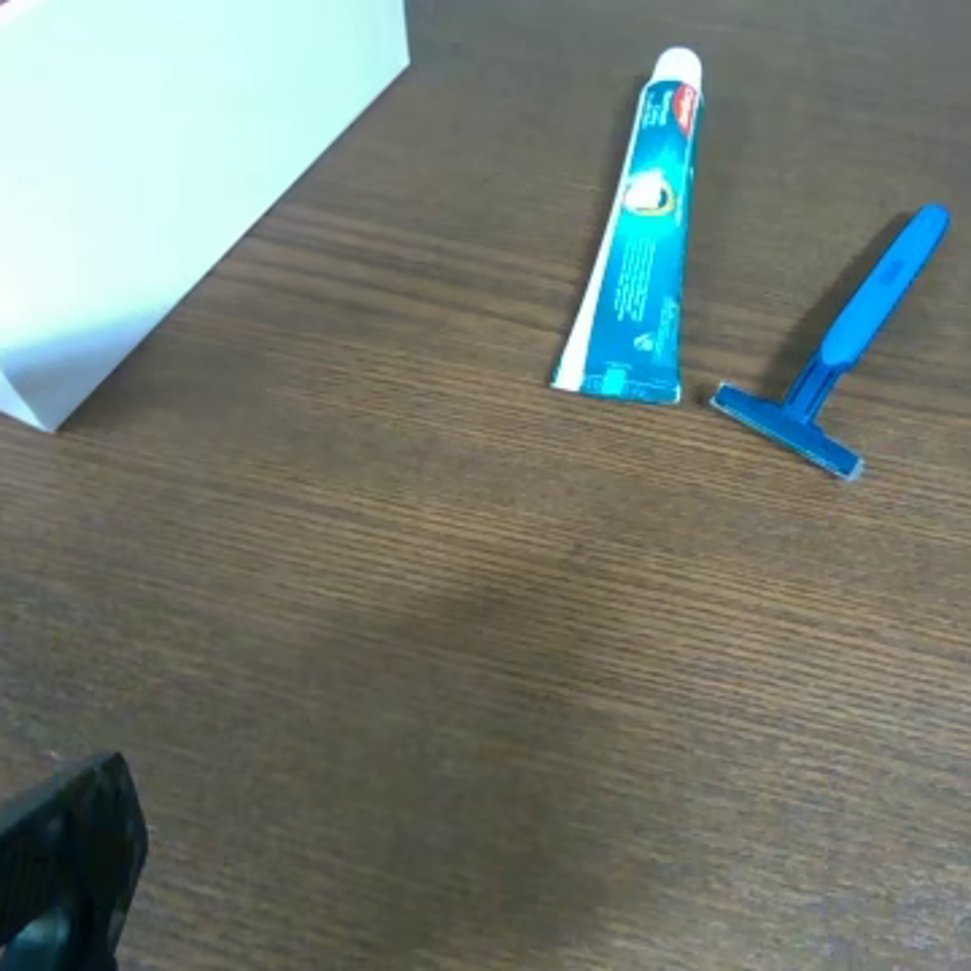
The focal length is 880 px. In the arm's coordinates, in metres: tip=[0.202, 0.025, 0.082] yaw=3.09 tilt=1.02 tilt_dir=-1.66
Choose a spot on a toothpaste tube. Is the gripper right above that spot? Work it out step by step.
Toothpaste tube: at (619, 354)
Spot straight below the gripper: (534, 918)
Offset right in the picture ≈ 0.020 m
Offset up in the picture ≈ 0.139 m
Picture right, in the arm's axes = (cos(yaw), sin(yaw)) = (cos(3.09), sin(3.09)) = (-0.999, 0.052)
Picture up, in the arm's axes = (-sin(yaw), cos(yaw)) = (-0.052, -0.999)
Move = offset right · picture right + offset up · picture up = 0.020 · (-0.999, 0.052) + 0.139 · (-0.052, -0.999) = (-0.027, -0.138) m
Goal = tip + move = (0.202, 0.025) + (-0.027, -0.138) = (0.175, -0.113) m
Length of the move = √((-0.027)² + (-0.138)²) = 0.141 m
Lined up (within 0.02 m)? 0.141 ≥ 0.02, so no
